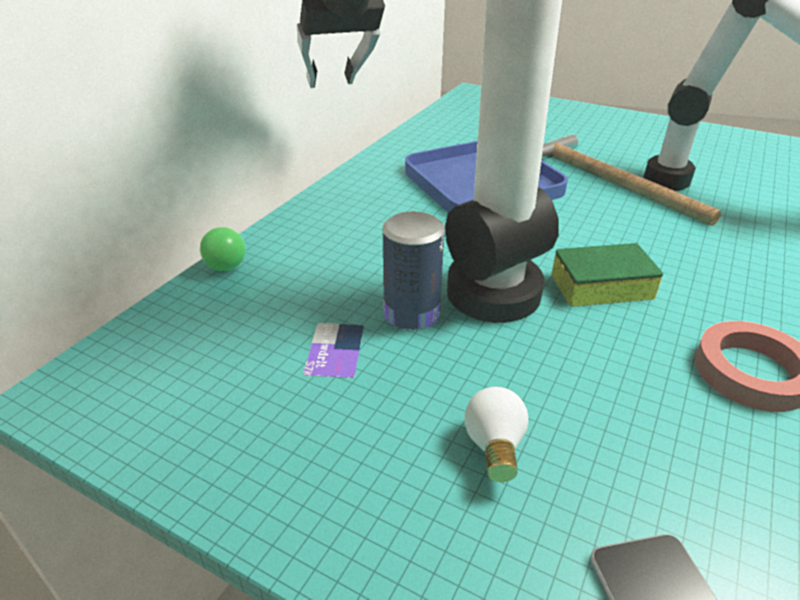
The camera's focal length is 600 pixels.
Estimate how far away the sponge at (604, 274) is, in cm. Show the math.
Physical size: about 12.3 cm
Endpoints: (553, 278), (660, 270)
Size in the image = sqrt((660 - 553)^2 + (278 - 270)^2) = 107 px
Depth = focal length * physical size / size in the image = 600 * 12.3 / 107 = 69.0 cm
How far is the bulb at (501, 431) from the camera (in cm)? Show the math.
Physical size: about 6.8 cm
Endpoints: (483, 390), (516, 463)
Size in the image = sqrt((516 - 483)^2 + (463 - 390)^2) = 80 px
Depth = focal length * physical size / size in the image = 600 * 6.8 / 80 = 51.0 cm
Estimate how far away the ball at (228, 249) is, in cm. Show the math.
Physical size: about 5.4 cm
Endpoints: (200, 249), (245, 249)
Size in the image = 245 - 200 = 45 px
Depth = focal length * physical size / size in the image = 600 * 5.4 / 45 = 72.0 cm
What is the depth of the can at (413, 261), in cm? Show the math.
Physical size: about 13.2 cm
Endpoints: (413, 211), (413, 330)
Size in the image = 330 - 211 = 119 px
Depth = focal length * physical size / size in the image = 600 * 13.2 / 119 = 66.6 cm
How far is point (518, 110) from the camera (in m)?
0.565
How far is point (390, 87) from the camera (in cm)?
123.6
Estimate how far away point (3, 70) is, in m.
0.571
